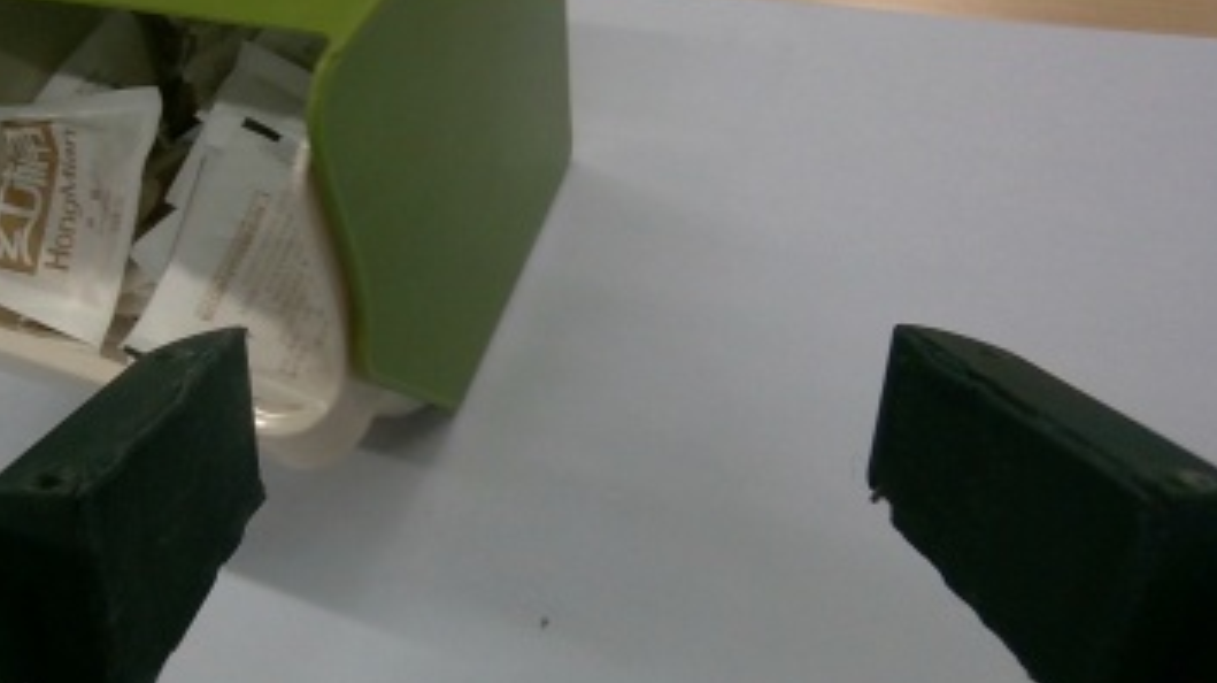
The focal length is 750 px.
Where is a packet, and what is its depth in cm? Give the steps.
Position in the image: (60, 153)
Opposite edges: (20, 317), (70, 98)
Apparent span = sqrt((70 - 20)^2 + (317 - 98)^2) = 225 px
True span ≈ 5.6 cm
Distance from the camera = focal length * true span / apparent span = 750 * 5.6 / 225 = 18.7 cm
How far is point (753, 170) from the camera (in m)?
0.276
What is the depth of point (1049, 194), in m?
0.253
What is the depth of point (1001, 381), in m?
0.076
